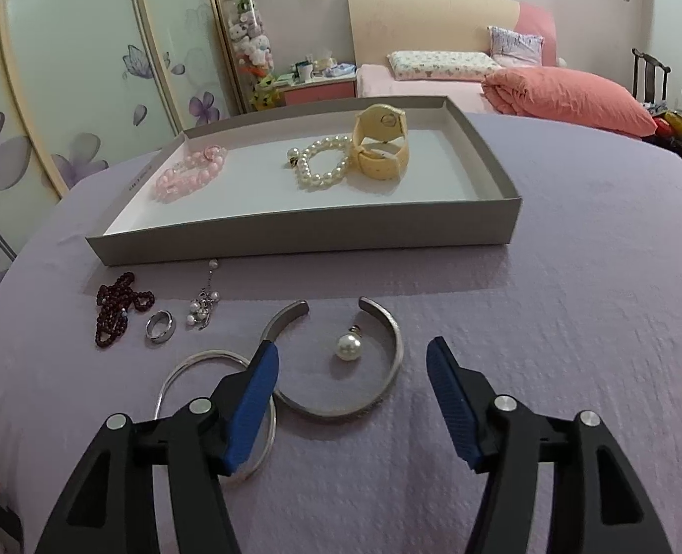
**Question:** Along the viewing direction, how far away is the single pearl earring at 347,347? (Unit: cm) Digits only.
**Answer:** 13.6

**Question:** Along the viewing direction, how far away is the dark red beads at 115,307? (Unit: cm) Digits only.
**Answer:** 17.4

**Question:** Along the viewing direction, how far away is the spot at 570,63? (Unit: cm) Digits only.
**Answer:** 139.7

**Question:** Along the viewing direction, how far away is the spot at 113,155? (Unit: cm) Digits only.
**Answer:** 88.1

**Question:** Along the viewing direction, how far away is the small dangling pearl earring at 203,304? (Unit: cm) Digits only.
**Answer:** 17.0

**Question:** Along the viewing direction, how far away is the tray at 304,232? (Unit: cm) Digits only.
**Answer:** 17.3

